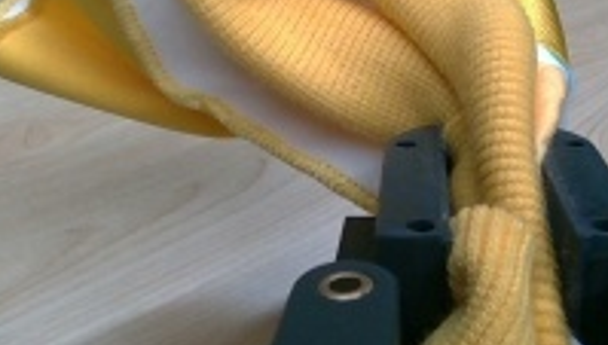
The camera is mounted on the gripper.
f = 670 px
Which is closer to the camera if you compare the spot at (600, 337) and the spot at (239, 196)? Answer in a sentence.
In the depth comparison of the spot at (600, 337) and the spot at (239, 196), the closer one is the spot at (600, 337).

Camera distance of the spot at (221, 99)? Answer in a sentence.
The spot at (221, 99) sits 128 mm from the camera.

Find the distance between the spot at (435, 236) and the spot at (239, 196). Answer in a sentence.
In the real scene, the spot at (435, 236) and the spot at (239, 196) are separated by 228 mm, point to point.

